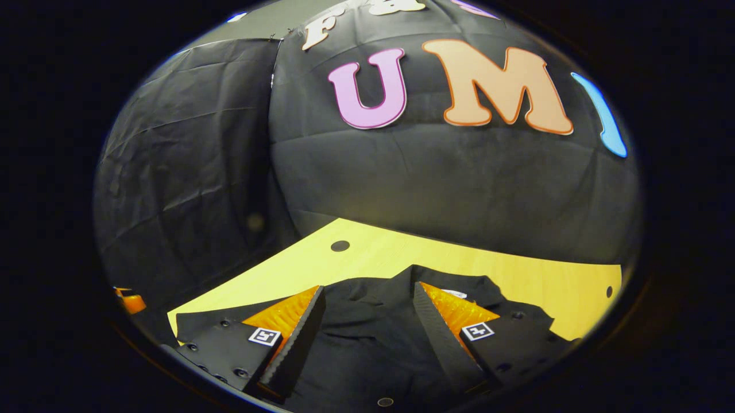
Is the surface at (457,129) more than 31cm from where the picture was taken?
Yes.
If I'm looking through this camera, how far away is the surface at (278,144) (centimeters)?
73.2cm.
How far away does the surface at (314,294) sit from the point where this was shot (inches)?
5.0in.
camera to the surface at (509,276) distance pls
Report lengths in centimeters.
29.4cm.
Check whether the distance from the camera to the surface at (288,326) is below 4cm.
No.
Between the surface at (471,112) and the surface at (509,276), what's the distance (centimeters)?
44.5cm.
